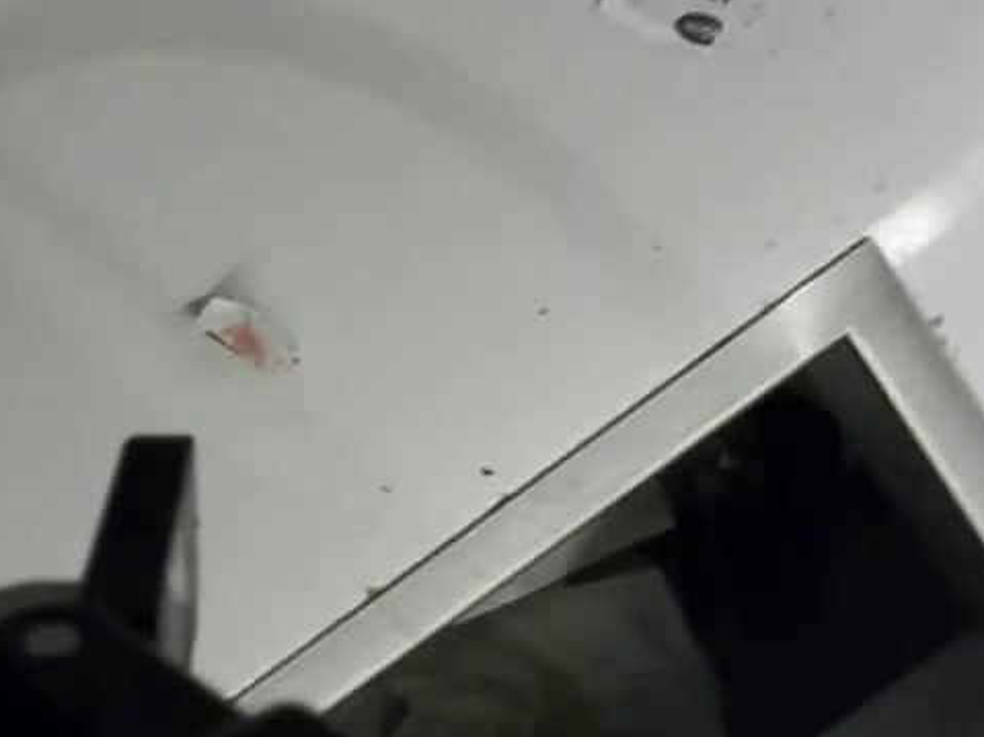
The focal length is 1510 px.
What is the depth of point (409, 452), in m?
0.368
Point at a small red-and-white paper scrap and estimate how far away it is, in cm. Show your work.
Pixel: (235, 325)
Endpoints: (199, 300), (295, 364)
Size in the image = √((295 - 199)² + (364 - 300)²) = 115 px
Real size ≈ 2.7 cm
Distance = focal length × real size / size in the image = 1510 × 2.7 / 115 = 35.5 cm
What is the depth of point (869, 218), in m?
0.366
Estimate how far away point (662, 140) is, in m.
0.353
